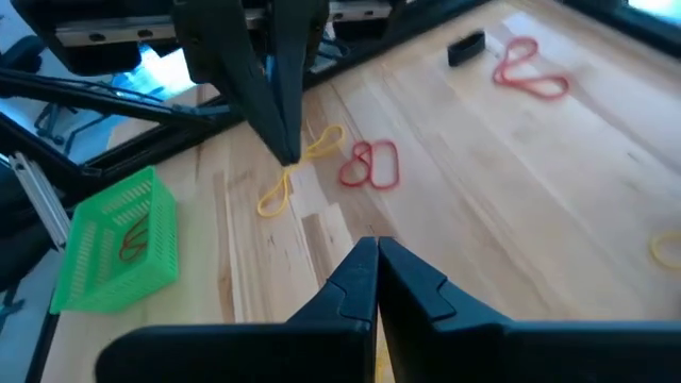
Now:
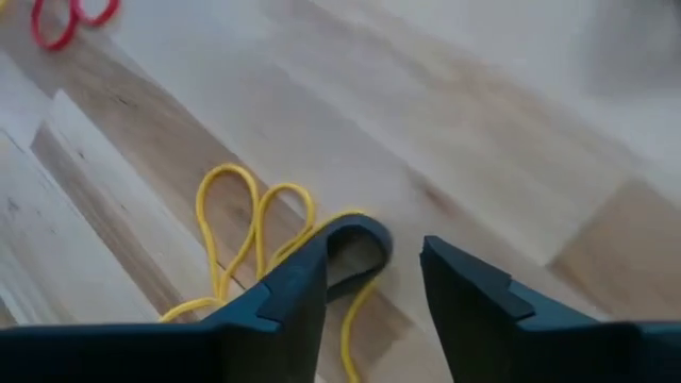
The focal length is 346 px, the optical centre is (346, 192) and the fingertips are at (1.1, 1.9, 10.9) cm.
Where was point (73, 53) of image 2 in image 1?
[356, 193]
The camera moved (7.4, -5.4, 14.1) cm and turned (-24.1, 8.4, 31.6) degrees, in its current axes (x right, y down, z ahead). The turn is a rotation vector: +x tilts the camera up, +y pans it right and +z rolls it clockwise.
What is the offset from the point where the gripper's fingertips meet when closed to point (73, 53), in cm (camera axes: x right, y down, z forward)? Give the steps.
Match in image 1: (356, 193)
Lens distortion: small
Without the rotation = (356, 193) rotated by (24.1, -8.4, -31.6) degrees = (262, 54)
Parallax in x = 262 - 73 = 189 px
Pixels from centre = 262 - 346 = -84 px
Depth = (focal length × move right - pixels from centre × move ahead) / parallax = (346 × 7.4 - (-84) × 14.1) / 189 = (2560.4 - (-1184.4)) / 189 = 3744.8 / 189 = 19.8 cm
Right of the camera ≈ -15.8 cm
Down from the camera ≈ -8.1 cm
Offset = (right, down, depth) - fingertips = (-15.8, -8.1, 19.8) - (1.1, 1.9, 10.9) = (-16.9, -10.0, 8.9) cm
Would the fingertips close on that exact spot? no
